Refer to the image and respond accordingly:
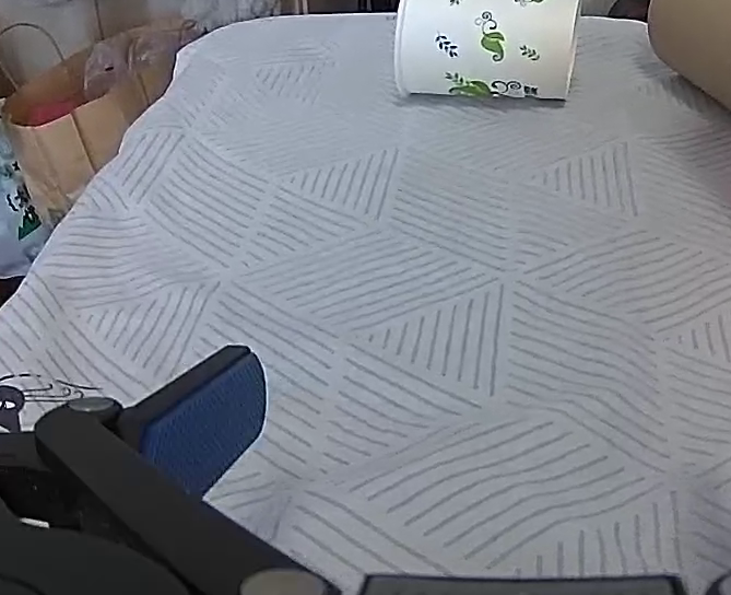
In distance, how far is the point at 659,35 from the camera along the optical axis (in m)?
0.377

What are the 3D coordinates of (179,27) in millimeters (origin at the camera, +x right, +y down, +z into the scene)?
(-272, -367, 1091)

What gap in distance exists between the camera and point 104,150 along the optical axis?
1016 mm

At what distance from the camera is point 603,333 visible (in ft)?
0.846

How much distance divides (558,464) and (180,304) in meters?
0.142

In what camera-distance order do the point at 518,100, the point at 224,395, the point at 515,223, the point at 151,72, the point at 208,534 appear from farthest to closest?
the point at 151,72 > the point at 518,100 > the point at 515,223 > the point at 224,395 > the point at 208,534

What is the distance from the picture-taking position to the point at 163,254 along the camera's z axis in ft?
1.017

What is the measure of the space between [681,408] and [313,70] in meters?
0.279

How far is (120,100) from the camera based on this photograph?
1.014 m

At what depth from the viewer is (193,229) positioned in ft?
1.059

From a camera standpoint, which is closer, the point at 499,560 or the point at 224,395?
the point at 224,395

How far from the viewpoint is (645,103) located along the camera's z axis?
1.245ft

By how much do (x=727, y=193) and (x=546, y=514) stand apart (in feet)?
0.595

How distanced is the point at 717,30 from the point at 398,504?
265 mm

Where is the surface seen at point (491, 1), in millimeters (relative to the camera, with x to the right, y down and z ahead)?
(56, -135, 353)

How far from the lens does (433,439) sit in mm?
231

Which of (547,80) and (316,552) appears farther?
(547,80)

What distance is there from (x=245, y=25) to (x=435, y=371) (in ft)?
0.999

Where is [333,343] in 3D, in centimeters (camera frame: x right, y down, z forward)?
(-1.0, 1.5, 26.5)

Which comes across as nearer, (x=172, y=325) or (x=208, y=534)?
(x=208, y=534)

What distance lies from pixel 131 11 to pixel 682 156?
3.871 feet

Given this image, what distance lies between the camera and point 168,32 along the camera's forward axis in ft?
3.551

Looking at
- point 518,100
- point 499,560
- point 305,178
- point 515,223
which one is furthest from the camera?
point 518,100
